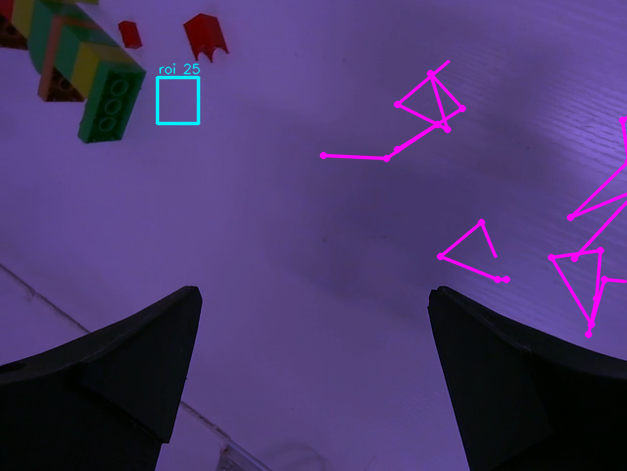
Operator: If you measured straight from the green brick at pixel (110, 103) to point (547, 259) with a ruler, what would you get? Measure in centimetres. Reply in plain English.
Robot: roughly 30.4 centimeters
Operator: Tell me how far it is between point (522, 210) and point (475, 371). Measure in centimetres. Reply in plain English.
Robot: About 12.3 centimeters.
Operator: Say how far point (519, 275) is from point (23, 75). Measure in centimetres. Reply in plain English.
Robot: Roughly 42.7 centimeters in a straight line.
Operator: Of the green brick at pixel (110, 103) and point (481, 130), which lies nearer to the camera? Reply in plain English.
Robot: Point (481, 130).
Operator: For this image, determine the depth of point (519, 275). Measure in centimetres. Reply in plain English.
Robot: Around 21.0 centimeters.
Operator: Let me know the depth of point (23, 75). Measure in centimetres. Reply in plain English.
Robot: Around 33.8 centimeters.
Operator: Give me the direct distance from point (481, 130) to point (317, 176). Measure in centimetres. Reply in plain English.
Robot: Roughly 9.8 centimeters in a straight line.
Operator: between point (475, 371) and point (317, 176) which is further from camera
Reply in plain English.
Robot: Point (317, 176), by depth.
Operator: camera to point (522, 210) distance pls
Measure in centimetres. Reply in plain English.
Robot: Its depth is about 20.0 centimeters.
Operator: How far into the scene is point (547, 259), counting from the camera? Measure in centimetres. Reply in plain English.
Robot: Its depth is about 20.1 centimeters.
